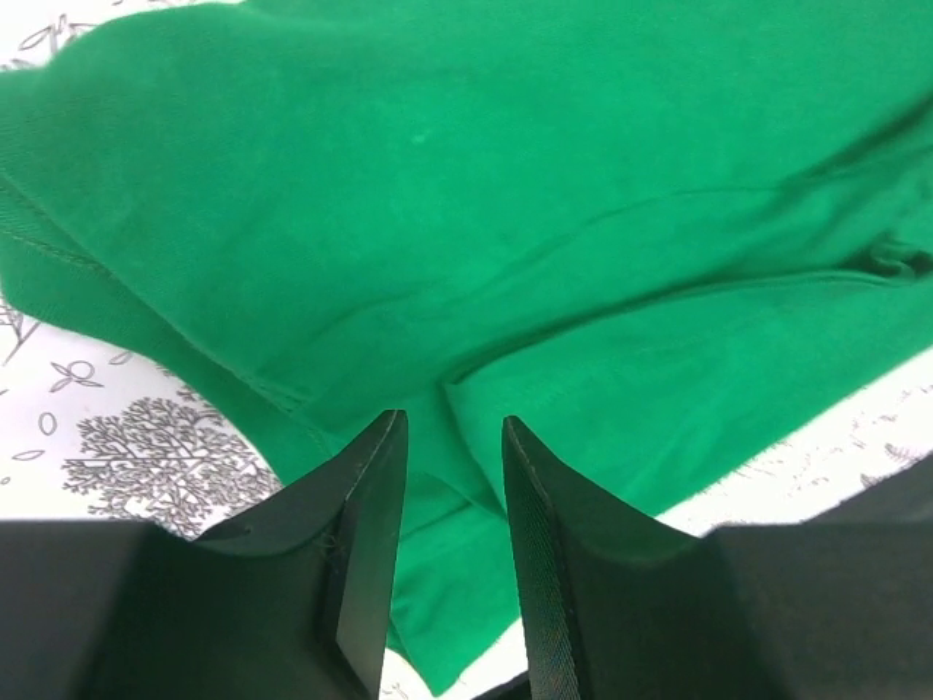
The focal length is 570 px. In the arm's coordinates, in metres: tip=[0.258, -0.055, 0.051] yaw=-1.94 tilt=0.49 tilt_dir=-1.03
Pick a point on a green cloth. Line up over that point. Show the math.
Green cloth: pixel (633, 226)
Where the gripper would land: (424, 376)
Gap right in the image ≈ 0.065 m
Gap up in the image ≈ 0.039 m
Image right, in the arm's axes = (cos(yaw), sin(yaw)) = (cos(-1.94), sin(-1.94)) = (-0.361, -0.933)
Image up, in the arm's axes = (-sin(yaw), cos(yaw)) = (0.933, -0.361)
Move = gap right * image right + gap up * image up = 0.065 * (-0.361, -0.933) + 0.039 * (0.933, -0.361) = (0.013, -0.075) m
Goal = tip + move = (0.258, -0.055) + (0.013, -0.075) = (0.271, -0.130) m
Distance to move = sqrt(0.013^2 + (-0.075)^2) = 0.076 m
Already lined up (within 0.02 m)? 0.076 >= 0.02, so no
